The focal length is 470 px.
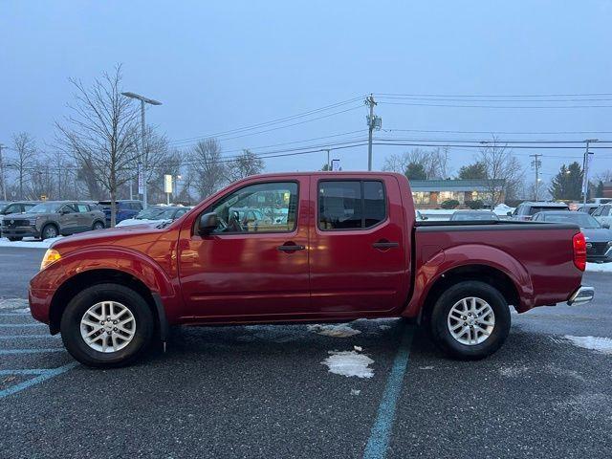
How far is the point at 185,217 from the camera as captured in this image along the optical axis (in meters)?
4.46

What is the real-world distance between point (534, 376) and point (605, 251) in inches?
408

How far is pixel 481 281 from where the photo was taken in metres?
4.77

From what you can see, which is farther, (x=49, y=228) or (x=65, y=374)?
(x=49, y=228)

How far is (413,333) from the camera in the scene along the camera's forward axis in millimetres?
5703

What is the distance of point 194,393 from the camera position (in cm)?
390

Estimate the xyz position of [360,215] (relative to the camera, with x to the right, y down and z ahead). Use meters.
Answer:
(0.53, -0.13, 4.59)

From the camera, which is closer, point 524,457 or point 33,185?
point 524,457

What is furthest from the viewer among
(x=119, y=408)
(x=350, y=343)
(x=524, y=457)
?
(x=350, y=343)

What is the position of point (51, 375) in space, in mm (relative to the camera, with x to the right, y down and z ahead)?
(-2330, 1334, 4312)

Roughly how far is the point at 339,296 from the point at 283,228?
0.86 m

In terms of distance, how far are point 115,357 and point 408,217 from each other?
122 inches

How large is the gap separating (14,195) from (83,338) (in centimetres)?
8181

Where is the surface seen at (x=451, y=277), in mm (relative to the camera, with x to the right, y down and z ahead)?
(1463, 484, 4730)

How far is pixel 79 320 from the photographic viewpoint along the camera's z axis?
4375mm

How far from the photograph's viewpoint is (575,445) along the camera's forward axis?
3.08 meters

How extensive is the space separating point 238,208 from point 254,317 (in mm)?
1070

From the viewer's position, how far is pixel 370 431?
3262 mm

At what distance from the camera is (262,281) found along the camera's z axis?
4418 mm

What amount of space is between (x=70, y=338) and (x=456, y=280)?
12.3ft

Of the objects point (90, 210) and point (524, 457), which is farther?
point (90, 210)

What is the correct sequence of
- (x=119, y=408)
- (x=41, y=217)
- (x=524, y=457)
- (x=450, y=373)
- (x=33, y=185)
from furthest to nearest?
1. (x=33, y=185)
2. (x=41, y=217)
3. (x=450, y=373)
4. (x=119, y=408)
5. (x=524, y=457)

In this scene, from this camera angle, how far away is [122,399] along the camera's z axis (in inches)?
149
